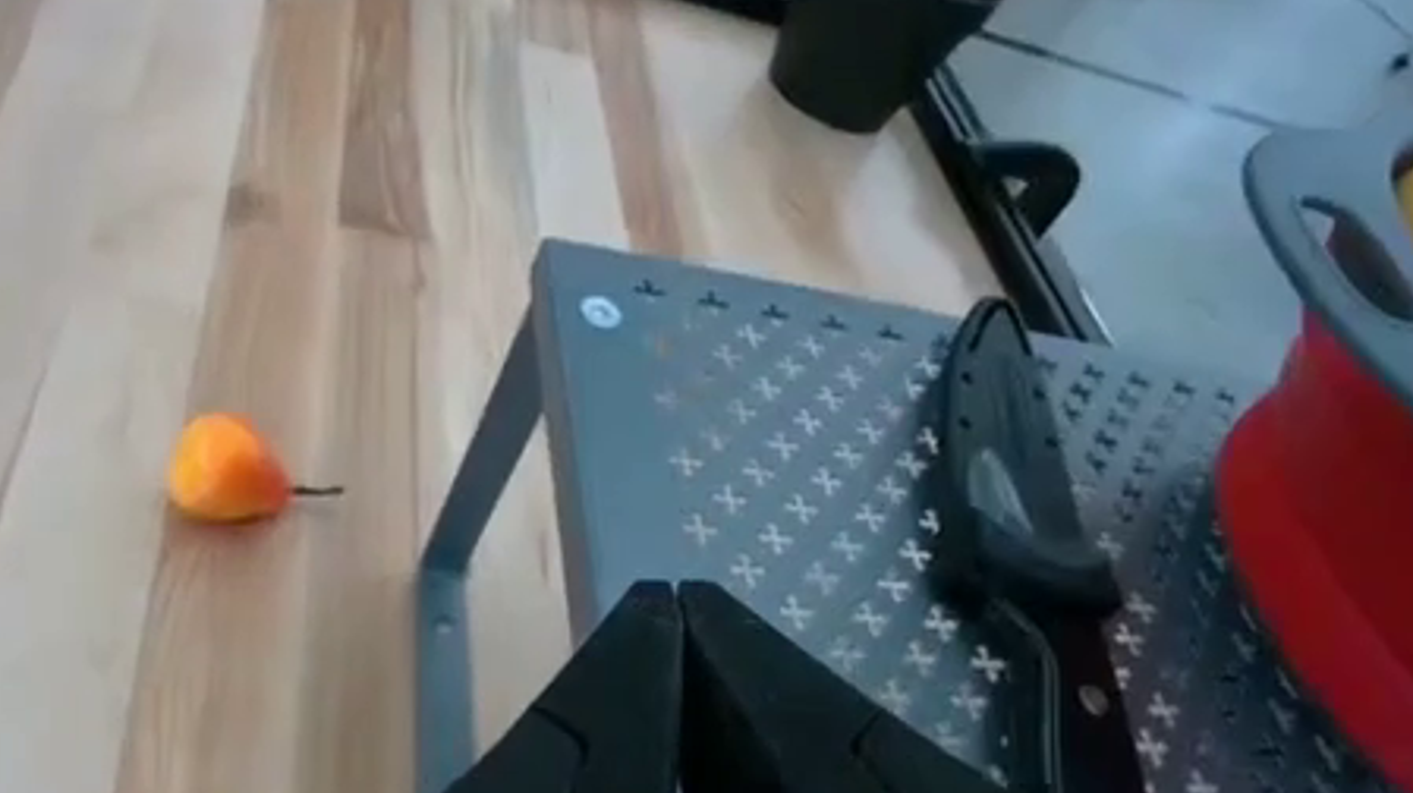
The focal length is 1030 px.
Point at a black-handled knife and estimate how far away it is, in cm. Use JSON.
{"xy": [1024, 571], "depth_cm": 19.0}
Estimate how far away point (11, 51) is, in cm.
41.7
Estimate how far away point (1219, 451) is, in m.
0.247
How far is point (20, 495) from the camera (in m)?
0.297
